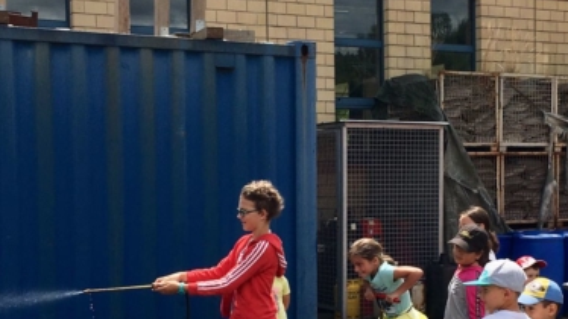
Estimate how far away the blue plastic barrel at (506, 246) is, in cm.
1457.0
